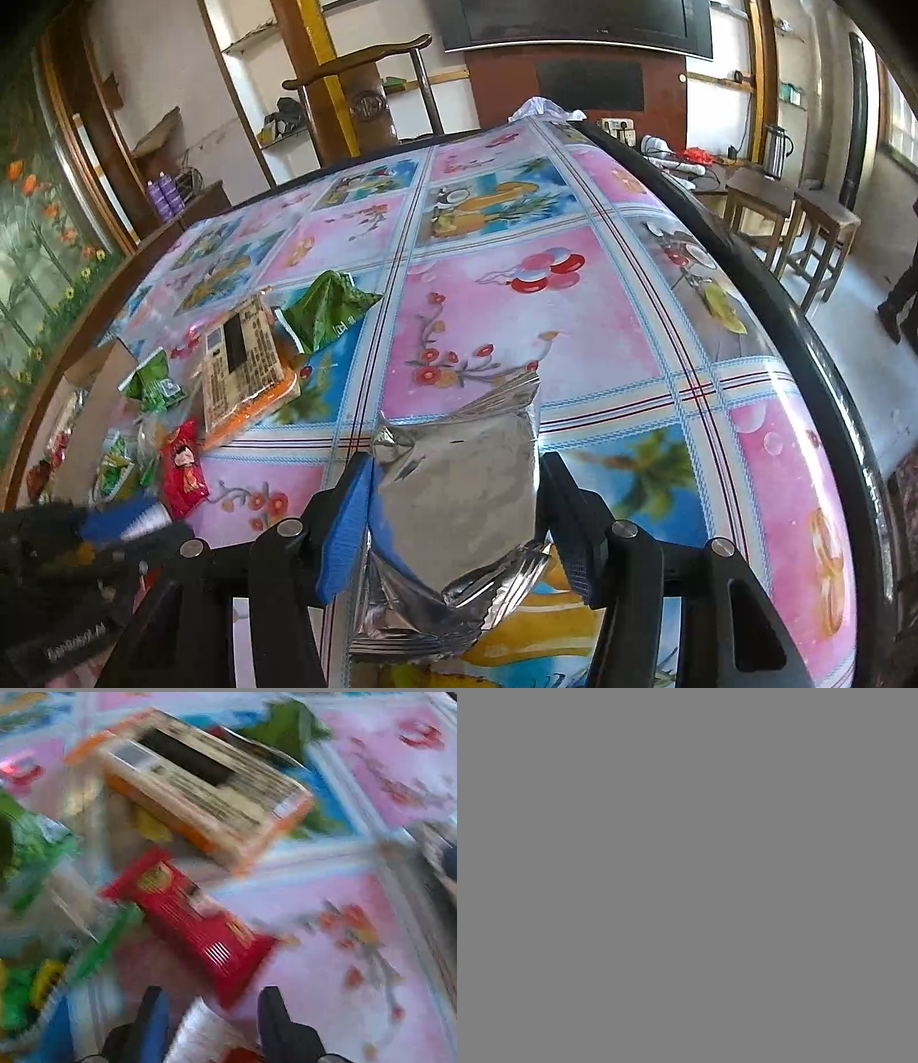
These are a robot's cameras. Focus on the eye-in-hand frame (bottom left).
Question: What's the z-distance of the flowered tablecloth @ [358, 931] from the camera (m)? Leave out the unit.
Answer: 0.149

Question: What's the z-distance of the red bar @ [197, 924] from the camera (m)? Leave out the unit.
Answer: 0.126

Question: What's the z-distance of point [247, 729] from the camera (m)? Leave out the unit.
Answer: 0.189

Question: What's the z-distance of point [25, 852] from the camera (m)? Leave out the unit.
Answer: 0.134

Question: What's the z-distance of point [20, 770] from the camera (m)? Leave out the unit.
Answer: 0.192

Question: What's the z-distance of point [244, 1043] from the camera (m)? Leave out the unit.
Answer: 0.113

